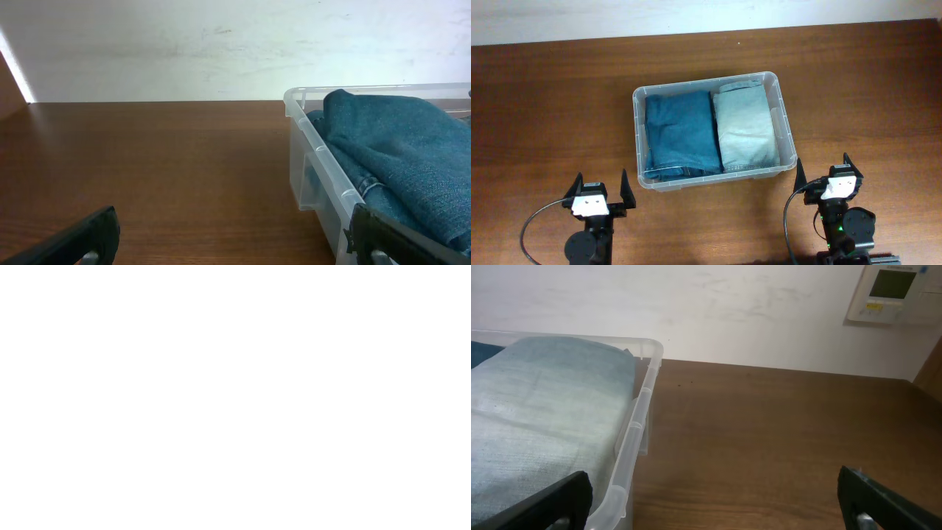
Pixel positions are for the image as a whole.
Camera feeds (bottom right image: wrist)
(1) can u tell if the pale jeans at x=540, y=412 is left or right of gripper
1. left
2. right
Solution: 1. left
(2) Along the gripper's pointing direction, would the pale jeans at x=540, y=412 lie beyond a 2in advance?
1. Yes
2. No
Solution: 1. Yes
